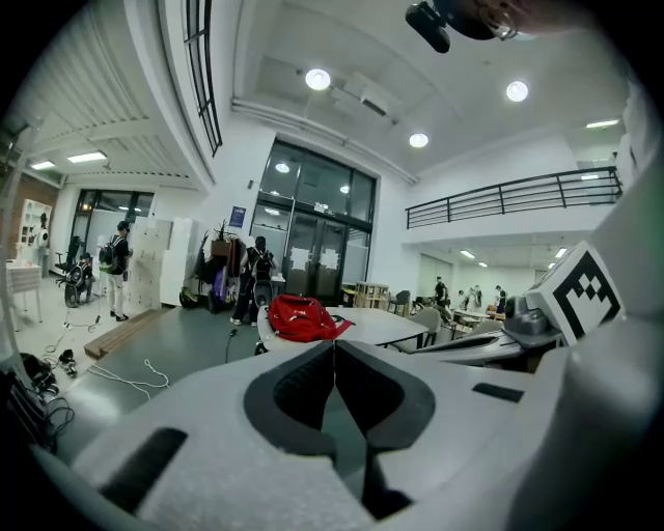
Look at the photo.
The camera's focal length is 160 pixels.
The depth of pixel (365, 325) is 0.984m.
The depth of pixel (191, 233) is 2.280m.
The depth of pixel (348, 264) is 4.550m.
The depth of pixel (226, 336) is 1.727m.
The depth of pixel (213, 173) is 2.333m.
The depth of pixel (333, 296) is 4.323m.
